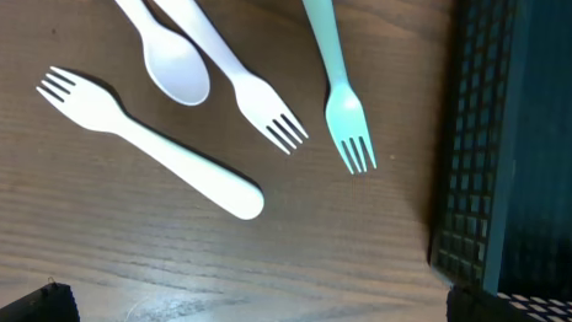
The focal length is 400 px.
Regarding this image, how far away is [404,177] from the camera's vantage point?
277 millimetres

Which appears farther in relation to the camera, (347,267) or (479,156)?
(347,267)

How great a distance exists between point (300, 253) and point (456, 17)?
0.642 feet

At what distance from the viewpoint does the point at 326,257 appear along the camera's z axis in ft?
0.87

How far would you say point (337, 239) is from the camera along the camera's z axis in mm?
268

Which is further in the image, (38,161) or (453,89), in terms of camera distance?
(453,89)

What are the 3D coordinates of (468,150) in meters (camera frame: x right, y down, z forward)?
(0.106, -0.006, 0.243)

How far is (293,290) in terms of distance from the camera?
10.32 inches

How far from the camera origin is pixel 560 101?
28.8 cm

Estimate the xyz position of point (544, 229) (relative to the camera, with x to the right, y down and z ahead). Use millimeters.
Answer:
(176, 47, 284)

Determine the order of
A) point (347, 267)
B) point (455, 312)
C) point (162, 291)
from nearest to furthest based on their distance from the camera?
point (455, 312) → point (162, 291) → point (347, 267)

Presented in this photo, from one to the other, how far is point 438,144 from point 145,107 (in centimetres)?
19.8

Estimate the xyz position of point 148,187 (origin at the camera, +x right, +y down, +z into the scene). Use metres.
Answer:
(-0.088, 0.017, 0.248)

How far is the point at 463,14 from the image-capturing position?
27.8cm

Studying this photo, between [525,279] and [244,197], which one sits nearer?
[244,197]

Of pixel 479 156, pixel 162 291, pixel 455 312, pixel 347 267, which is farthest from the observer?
pixel 347 267

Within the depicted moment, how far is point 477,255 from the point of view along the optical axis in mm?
211

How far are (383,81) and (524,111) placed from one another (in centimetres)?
10.0

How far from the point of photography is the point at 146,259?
24.6cm

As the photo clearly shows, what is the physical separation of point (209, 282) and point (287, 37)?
16.8cm

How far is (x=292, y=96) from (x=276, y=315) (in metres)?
0.14

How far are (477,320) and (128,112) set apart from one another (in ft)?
0.73

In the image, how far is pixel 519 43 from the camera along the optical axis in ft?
0.66
